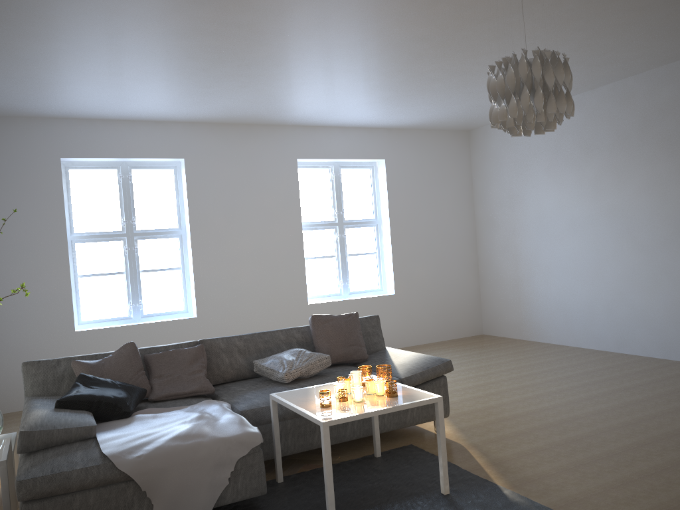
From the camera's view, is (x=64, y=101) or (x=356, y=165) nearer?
(x=64, y=101)

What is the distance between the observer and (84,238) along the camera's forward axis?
6.05 metres

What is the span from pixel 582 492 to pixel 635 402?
5.80 feet

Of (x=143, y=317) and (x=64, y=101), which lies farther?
(x=143, y=317)

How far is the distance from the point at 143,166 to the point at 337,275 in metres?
2.61

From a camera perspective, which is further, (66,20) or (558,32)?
(558,32)

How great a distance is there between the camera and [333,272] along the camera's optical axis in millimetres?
7366

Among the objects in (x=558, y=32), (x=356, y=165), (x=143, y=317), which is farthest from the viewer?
(x=356, y=165)

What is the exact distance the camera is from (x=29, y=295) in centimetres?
564

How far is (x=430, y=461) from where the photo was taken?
3.46m

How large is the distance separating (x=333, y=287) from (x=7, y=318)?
3.56 m

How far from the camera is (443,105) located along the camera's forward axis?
6.45 m

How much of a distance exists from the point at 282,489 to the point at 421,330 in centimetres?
466

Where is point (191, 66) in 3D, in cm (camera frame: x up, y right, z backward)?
(152, -114, -453)

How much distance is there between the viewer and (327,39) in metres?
4.18

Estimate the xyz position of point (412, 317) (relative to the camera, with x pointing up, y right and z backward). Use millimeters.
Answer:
(-679, 927, -7577)

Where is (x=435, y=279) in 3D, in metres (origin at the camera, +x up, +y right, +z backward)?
(-0.20, 1.25, -7.75)

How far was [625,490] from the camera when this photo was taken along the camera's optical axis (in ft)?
9.50

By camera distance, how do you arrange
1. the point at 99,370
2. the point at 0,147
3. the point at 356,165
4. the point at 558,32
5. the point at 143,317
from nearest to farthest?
the point at 99,370 < the point at 558,32 < the point at 0,147 < the point at 143,317 < the point at 356,165

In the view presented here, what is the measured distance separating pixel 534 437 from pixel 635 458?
0.62 metres

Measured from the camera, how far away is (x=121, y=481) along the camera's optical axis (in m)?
2.65

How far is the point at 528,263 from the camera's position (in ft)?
23.8

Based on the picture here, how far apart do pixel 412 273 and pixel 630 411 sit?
12.2 ft
